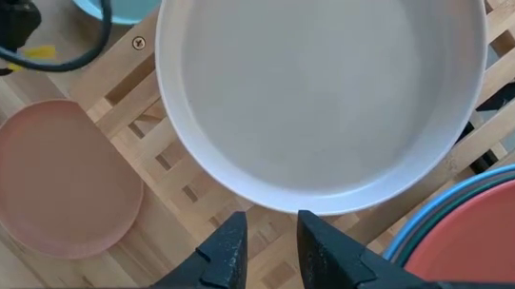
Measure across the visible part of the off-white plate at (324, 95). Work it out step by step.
Actual span ~ 17.7 cm
Edge pixels: (165, 107), (472, 107)
Span in the image = 472 - 165 = 307 px
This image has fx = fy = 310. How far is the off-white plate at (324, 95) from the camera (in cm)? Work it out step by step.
Distance = focal length * actual span / span in the image = 310 * 17.7 / 307 = 17.9 cm
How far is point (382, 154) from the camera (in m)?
0.199
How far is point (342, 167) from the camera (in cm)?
20.1
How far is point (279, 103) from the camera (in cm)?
19.7
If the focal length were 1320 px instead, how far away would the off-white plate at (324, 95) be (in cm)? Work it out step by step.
Distance = focal length * actual span / span in the image = 1320 * 17.7 / 307 = 76.1 cm
